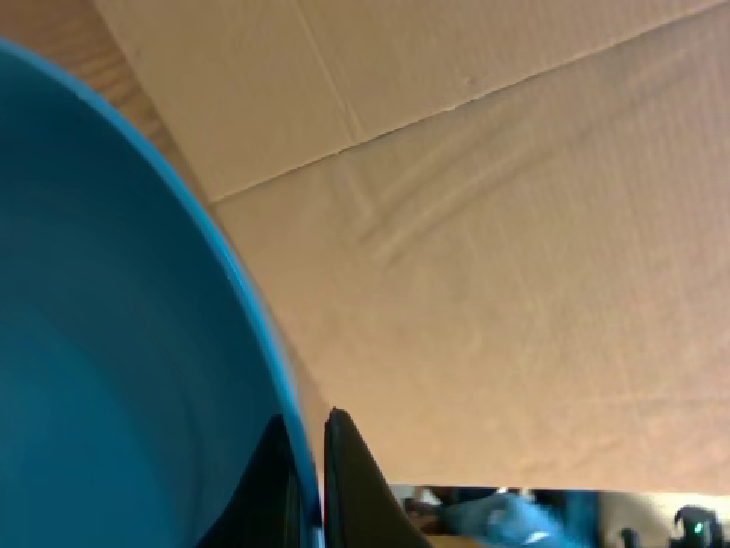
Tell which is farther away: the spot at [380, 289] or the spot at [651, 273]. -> The spot at [380, 289].
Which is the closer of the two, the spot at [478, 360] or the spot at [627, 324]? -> The spot at [627, 324].
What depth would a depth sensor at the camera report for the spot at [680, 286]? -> 357 mm.
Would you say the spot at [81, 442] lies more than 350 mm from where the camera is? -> No.
